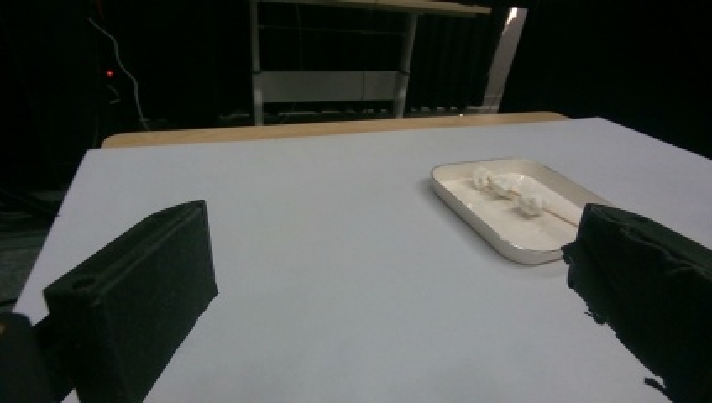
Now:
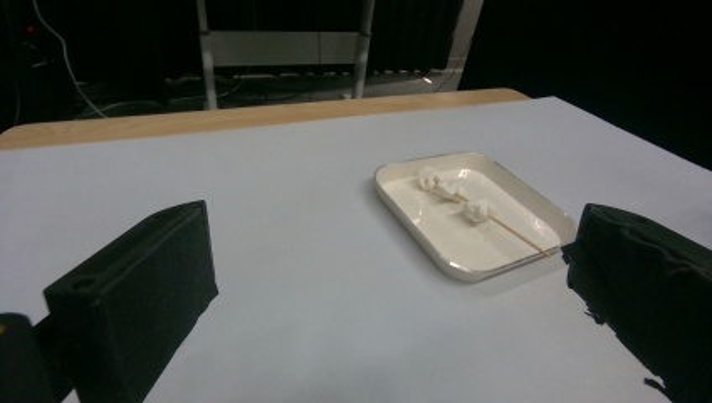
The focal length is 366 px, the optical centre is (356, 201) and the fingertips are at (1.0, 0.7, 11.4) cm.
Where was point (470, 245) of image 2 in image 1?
[527, 234]
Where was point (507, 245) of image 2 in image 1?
[565, 235]
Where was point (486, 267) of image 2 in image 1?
[549, 248]
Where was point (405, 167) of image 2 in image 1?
[459, 168]
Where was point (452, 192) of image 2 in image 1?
[506, 188]
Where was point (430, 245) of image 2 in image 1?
[492, 231]
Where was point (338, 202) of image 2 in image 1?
[397, 196]
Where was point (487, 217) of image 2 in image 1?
[542, 210]
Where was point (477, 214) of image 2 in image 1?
[532, 206]
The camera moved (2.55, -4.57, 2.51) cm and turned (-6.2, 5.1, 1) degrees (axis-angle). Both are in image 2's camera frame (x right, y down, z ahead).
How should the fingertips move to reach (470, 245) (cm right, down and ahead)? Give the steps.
In image 1: (527, 234)
Lens distortion: small
Without the rotation = (527, 234) rotated by (6.2, -5.1, -1) degrees = (488, 191)
Disparity in y = 191 - 245 = -54 px
Pixels from centre = 191 - 201 = -10 px
Depth = (focal length * move down - pixels from centre * move ahead) / disparity = (366 * (-4.57) - (-10) * 2.51) / (-54) = (-1672.62 - (-25.1)) / (-54) = -1647.52 / (-54) = 30.5 cm
Right of the camera = (x - centre x) * depth / focal length = (470 - 356) * 30.5 / 366 = 9.5 cm
Down from the camera = (y - centre y) * depth / focal length = (245 - 201) * 30.5 / 366 = 3.7 cm
From the fingertips = (right, down, depth) - fingertips = (9.5, 3.7, 30.5) - (1.0, 0.7, 11.4) = (8.5, 3.0, 19.1) cm
Between the fingers? no
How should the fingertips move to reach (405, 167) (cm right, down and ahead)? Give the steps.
In image 1: (459, 168)
Lens distortion: small
Without the rotation = (459, 168) rotated by (6.2, -5.1, -1) degrees = (425, 127)
Disparity in y = 127 - 167 = -40 px
Pixels from centre = 127 - 201 = -74 px
Depth = (focal length * move down - pixels from centre * move ahead) / disparity = (366 * (-4.57) - (-74) * 2.51) / (-40) = (-1672.62 - (-185.74)) / (-40) = -1486.88 / (-40) = 37.2 cm
Right of the camera = (x - centre x) * depth / focal length = (405 - 356) * 37.2 / 366 = 5.0 cm
Down from the camera = (y - centre y) * depth / focal length = (167 - 201) * 37.2 / 366 = -3.5 cm
From the fingertips = (right, down, depth) - fingertips = (5.0, -3.5, 37.2) - (1.0, 0.7, 11.4) = (4.0, -4.2, 25.8) cm
Between the fingers? no
